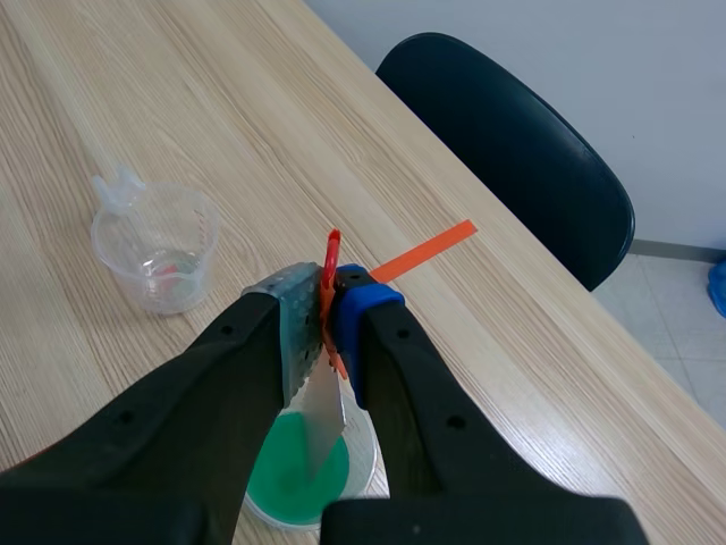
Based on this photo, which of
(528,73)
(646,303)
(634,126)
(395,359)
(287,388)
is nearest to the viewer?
(395,359)

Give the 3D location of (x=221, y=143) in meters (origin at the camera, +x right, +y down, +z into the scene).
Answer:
(-0.173, -0.148, 0.519)

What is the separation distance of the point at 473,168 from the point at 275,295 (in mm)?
556

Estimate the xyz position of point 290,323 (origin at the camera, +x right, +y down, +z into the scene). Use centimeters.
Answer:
(-1.9, 1.3, 10.8)

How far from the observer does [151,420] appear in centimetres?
6.3

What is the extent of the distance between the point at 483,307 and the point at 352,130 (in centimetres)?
28.5

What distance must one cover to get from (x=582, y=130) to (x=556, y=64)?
226 mm

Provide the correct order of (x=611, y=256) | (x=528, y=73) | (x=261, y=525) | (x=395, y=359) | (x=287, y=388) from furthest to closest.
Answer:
(x=528, y=73) → (x=611, y=256) → (x=261, y=525) → (x=287, y=388) → (x=395, y=359)

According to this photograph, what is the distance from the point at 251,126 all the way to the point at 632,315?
4.625 feet

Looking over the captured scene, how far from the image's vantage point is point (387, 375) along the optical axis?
85 mm

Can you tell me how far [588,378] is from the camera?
1.527 ft

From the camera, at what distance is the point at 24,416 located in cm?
33.4

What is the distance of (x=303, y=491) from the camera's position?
336mm

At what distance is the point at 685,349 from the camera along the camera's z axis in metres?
1.44

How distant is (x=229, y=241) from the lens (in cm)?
45.4

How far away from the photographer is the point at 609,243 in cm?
52.2

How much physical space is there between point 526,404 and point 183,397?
16.69 inches

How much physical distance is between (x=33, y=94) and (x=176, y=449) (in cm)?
59.6

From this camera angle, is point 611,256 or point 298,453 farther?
point 611,256

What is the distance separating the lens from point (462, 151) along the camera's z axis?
61.9 centimetres

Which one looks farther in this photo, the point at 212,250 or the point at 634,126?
the point at 634,126

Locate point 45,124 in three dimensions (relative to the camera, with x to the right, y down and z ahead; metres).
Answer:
(-0.353, -0.159, 0.477)

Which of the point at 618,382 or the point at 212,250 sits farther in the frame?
the point at 618,382
